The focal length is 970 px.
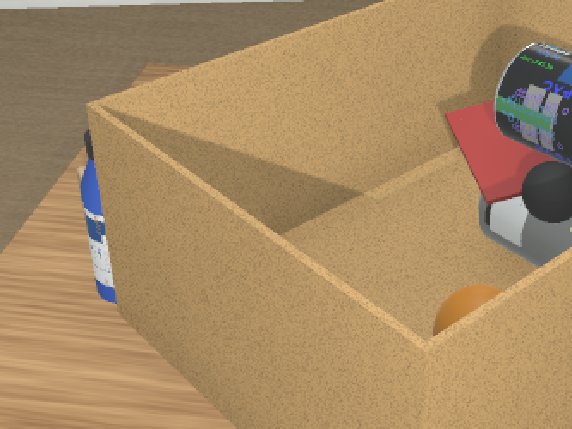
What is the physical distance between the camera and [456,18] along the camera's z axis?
801 millimetres

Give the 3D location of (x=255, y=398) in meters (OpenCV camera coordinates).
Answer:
(-0.017, 0.107, 0.584)

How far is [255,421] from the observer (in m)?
0.60

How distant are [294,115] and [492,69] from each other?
230 mm

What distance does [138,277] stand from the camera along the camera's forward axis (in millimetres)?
659

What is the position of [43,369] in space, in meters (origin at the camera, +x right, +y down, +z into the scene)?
(-0.159, 0.101, 0.674)

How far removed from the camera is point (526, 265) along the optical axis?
73.6 cm

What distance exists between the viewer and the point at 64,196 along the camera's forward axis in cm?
84.5

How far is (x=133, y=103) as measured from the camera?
0.64 metres

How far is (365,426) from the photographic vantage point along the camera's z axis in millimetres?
491

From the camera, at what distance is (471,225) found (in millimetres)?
781

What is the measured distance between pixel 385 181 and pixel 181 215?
306 mm
